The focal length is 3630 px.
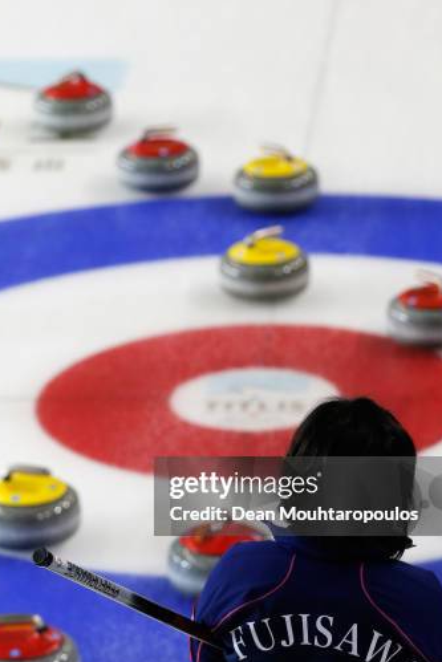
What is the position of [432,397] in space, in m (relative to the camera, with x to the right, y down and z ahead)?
(0.70, 0.22, 12.10)

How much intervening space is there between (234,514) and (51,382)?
614cm

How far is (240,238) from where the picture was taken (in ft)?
48.3

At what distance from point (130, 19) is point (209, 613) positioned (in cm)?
1485

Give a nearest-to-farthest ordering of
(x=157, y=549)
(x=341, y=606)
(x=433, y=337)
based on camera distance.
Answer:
1. (x=341, y=606)
2. (x=157, y=549)
3. (x=433, y=337)

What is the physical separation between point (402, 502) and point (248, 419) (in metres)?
6.19

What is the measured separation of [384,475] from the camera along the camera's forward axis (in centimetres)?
560

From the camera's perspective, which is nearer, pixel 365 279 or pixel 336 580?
pixel 336 580

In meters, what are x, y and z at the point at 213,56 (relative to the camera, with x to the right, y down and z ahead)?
(-0.04, -1.47, 19.37)

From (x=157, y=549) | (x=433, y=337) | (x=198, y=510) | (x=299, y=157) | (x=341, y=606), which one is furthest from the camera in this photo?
(x=299, y=157)

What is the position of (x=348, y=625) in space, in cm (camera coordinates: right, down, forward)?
(20, 46, 569)

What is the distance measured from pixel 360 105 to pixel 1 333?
490 centimetres

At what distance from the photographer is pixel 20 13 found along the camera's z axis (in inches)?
822

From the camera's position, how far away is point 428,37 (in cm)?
1942

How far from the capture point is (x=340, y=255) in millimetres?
14543

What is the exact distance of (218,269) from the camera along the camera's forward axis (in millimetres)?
14151

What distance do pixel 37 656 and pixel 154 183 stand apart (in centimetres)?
692

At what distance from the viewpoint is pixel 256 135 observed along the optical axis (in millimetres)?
17180

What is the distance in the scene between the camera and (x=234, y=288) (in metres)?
13.7

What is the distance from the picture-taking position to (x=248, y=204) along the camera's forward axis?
15177 millimetres

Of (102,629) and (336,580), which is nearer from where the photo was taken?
(336,580)

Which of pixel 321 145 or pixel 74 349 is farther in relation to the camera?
pixel 321 145

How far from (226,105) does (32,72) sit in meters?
1.49
